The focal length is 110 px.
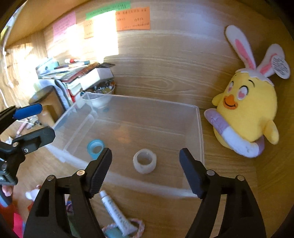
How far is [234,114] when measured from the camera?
0.154 m

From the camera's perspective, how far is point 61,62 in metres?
0.318

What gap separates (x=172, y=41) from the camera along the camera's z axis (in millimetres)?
213

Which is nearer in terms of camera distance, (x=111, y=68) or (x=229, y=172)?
(x=229, y=172)

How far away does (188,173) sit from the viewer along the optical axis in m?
0.083

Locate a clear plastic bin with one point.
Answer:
(199, 128)

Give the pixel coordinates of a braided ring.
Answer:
[136, 227]

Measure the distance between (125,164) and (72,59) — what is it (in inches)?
15.05

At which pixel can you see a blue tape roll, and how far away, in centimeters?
[95, 147], 21.1 centimeters

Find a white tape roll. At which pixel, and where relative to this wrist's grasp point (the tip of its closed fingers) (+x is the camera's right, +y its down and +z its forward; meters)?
[144,161], offset (-0.001, 0.033, 0.059)

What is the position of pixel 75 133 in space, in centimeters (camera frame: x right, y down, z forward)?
(-16.2, 2.8, 22.7)

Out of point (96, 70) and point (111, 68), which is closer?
point (96, 70)

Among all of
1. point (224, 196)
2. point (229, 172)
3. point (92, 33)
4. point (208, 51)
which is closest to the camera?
point (224, 196)

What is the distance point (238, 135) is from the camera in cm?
14.1

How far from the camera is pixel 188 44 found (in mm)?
205

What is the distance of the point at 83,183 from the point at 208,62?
1.030 feet

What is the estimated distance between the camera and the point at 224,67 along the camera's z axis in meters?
0.207

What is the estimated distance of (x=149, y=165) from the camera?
17.0 cm

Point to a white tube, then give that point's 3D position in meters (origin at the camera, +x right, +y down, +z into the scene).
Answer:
[114,212], at (-0.045, 0.134, 0.121)

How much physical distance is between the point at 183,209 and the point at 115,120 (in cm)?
24.3

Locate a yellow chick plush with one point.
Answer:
(248,111)

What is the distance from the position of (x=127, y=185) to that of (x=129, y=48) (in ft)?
1.031

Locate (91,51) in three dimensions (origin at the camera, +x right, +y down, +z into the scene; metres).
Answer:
(-0.167, -0.219, 0.275)
